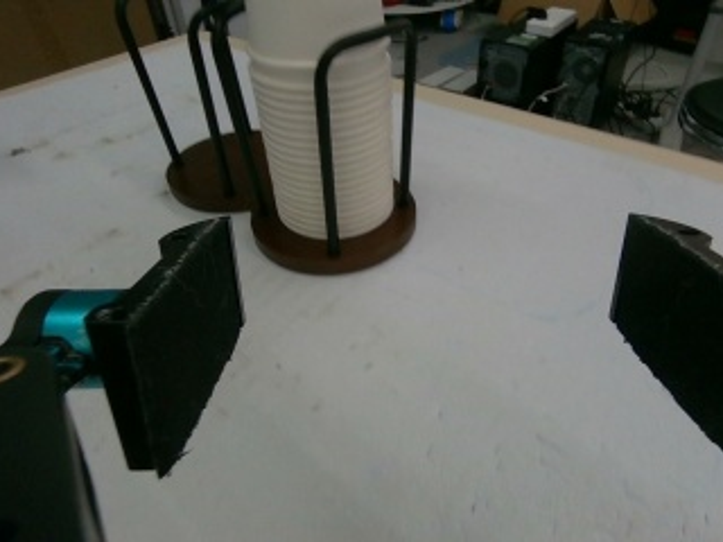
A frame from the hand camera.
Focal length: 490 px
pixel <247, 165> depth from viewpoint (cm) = 29.9
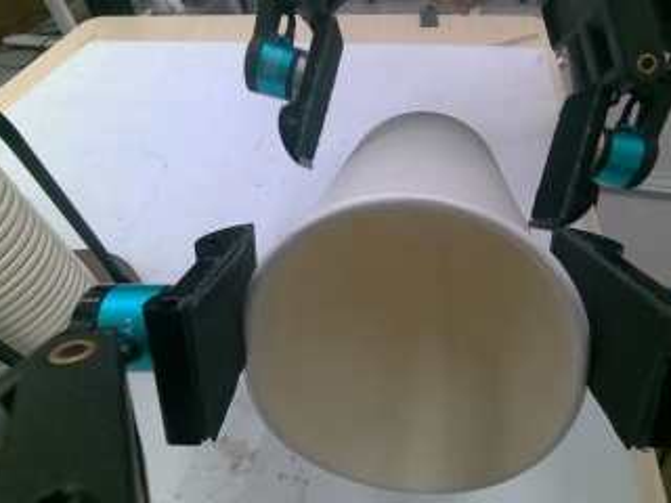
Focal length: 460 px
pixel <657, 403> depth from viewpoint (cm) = 6.3
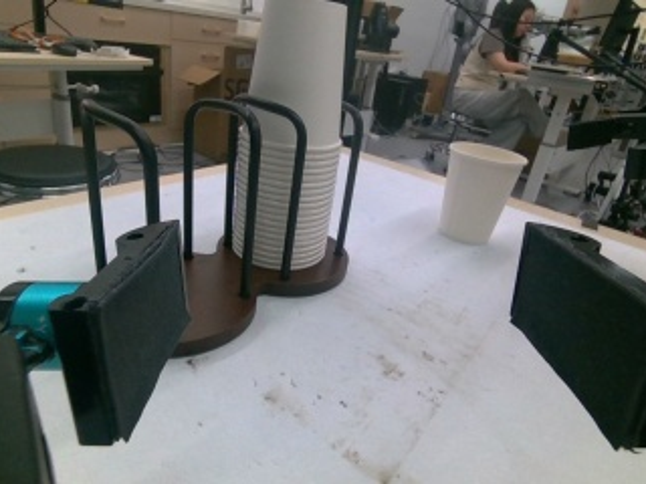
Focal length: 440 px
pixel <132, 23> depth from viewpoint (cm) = 242.6
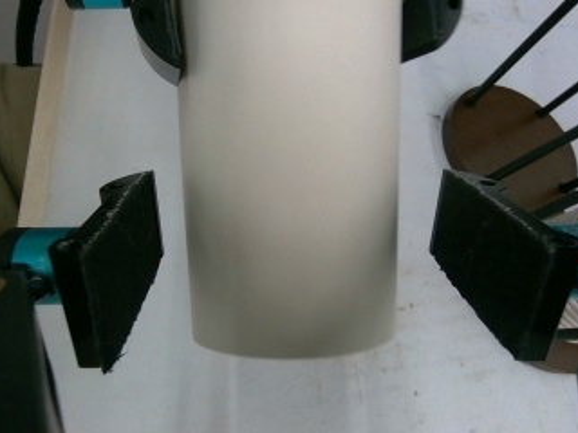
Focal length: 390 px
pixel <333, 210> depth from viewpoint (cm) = 8.3
